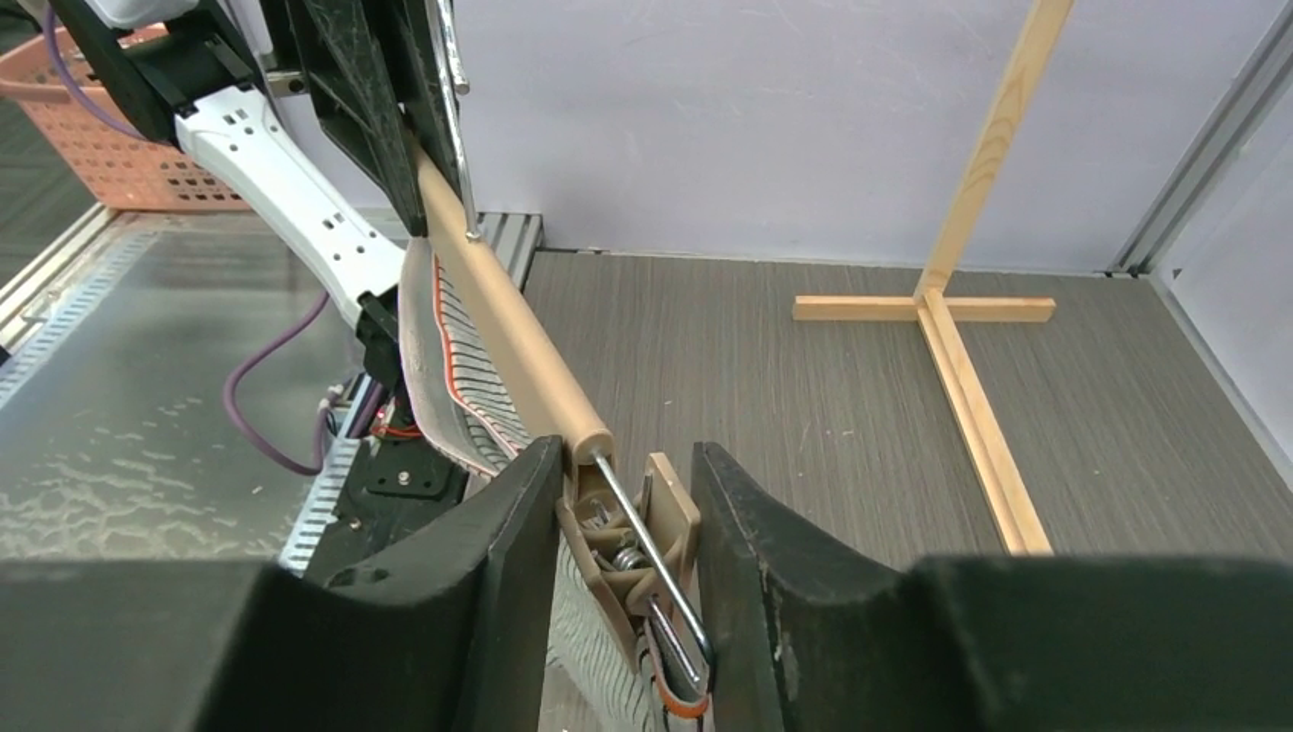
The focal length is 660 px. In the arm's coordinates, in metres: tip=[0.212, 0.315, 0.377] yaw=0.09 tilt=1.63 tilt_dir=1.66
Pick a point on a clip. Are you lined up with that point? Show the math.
Clip: at (633, 551)
Where the gripper would land if lowered vertically: (625, 455)
Error right in the image ≈ 0.002 m
Error up in the image ≈ -0.019 m
Image right, in the arm's axes = (cos(yaw), sin(yaw)) = (cos(0.09), sin(0.09)) = (0.996, 0.090)
Image up, in the arm's axes = (-sin(yaw), cos(yaw)) = (-0.090, 0.996)
Move = error right × image right + error up × image up = 0.002 × (0.996, 0.090) + (-0.019) × (-0.090, 0.996) = (0.004, -0.019) m
Goal = tip + move = (0.212, 0.315) + (0.004, -0.019) = (0.216, 0.296) m
Distance to move = √(0.004² + (-0.019)²) = 0.019 m
Lined up (within 0.02 m)? 0.019 < 0.02, so yes
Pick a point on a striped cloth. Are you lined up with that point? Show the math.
Striped cloth: at (450, 388)
Where the gripper would land if lowered vertically: (625, 455)
Error right in the image ≈ -0.061 m
Error up in the image ≈ 0.067 m
Image right, in the arm's axes = (cos(yaw), sin(yaw)) = (cos(0.09), sin(0.09)) = (0.996, 0.090)
Image up, in the arm's axes = (-sin(yaw), cos(yaw)) = (-0.090, 0.996)
Move = error right × image right + error up × image up = -0.061 × (0.996, 0.090) + 0.067 × (-0.090, 0.996) = (-0.067, 0.061) m
Goal = tip + move = (0.212, 0.315) + (-0.067, 0.061) = (0.145, 0.376) m
Distance to move = √((-0.067)² + 0.061²) = 0.091 m
Lined up (within 0.02 m)? 0.091 ≥ 0.02, so no
